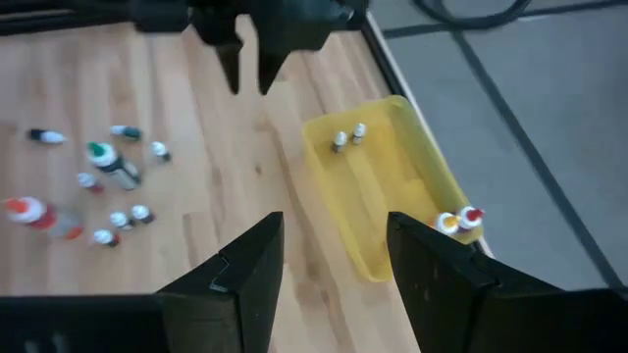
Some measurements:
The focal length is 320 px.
Consider the small bottle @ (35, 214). Is the white cap @ (340, 136) to its right or its left in the image?
=> right
To get to the small bottle in this view, which way must the translucent yellow tray @ (387, 176) slide, left or right?
=> left
i need to know: does the small bottle go farther from the camera or closer to the camera when it's moved to the translucent yellow tray @ (387, 176)?
=> farther
Image question: is the white cap @ (340, 136) up or down from the small bottle?
=> up
Moving the gripper 21 centimeters ahead, are its fingertips left short of the white cap @ (340, 136)?
=> Yes
